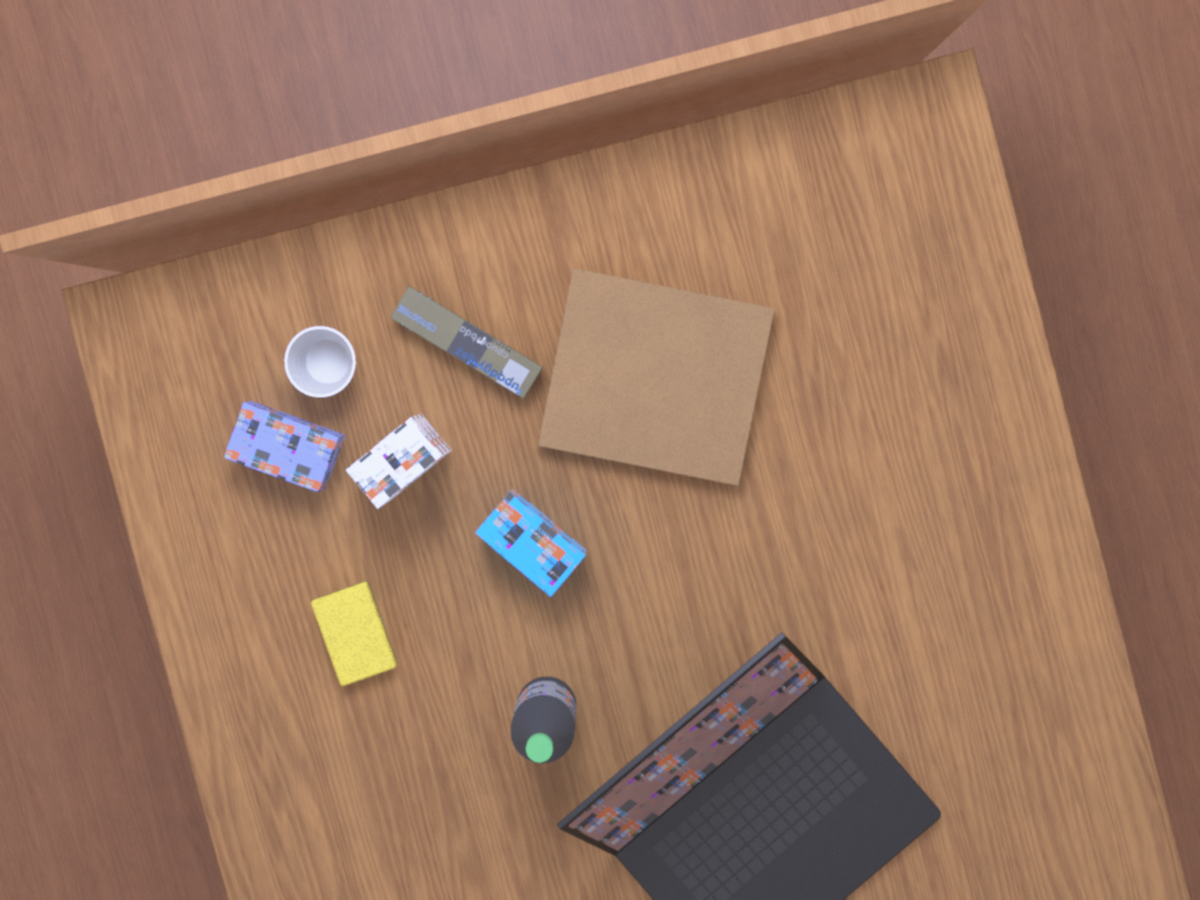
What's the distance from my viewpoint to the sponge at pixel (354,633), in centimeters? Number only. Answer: 272
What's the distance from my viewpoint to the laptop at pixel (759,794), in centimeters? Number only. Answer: 274
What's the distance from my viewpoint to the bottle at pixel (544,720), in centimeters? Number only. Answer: 252
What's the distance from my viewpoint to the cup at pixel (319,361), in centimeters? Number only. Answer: 273
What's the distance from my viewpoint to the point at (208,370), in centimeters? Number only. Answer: 273
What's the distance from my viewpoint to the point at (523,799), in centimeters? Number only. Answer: 275
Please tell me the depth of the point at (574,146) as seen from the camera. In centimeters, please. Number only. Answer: 306
